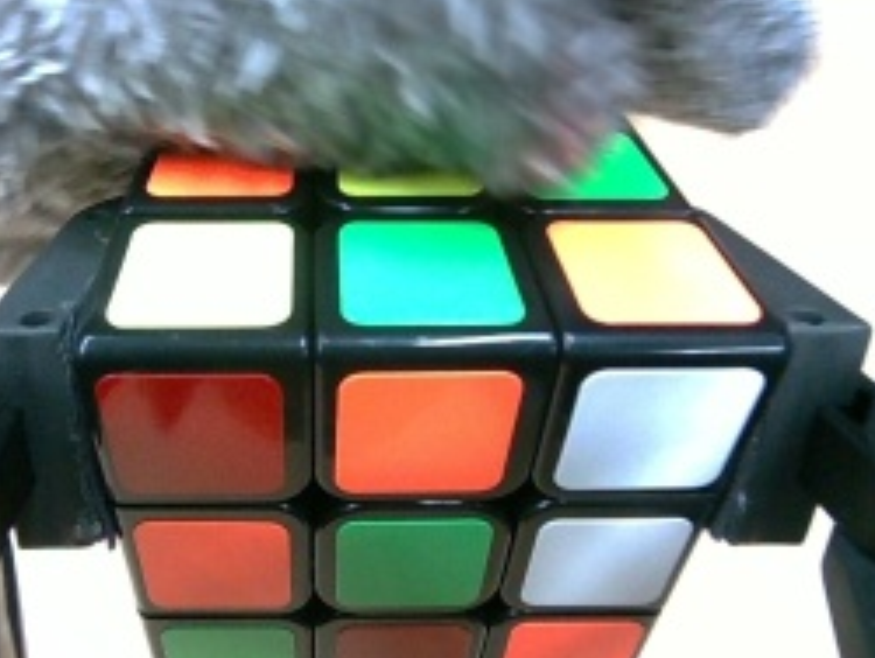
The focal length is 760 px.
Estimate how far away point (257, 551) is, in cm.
8.1
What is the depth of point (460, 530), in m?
0.08
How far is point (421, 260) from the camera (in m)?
0.08
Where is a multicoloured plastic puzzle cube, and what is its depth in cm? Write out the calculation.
Pixel: (404, 432)
Edges: (32, 437), (801, 397)
Span in the image = √((801 - 32)² + (437 - 397)²) = 770 px
Real span ≈ 7.4 cm
Depth = focal length × real span / span in the image = 760 × 7.4 / 770 = 7.3 cm
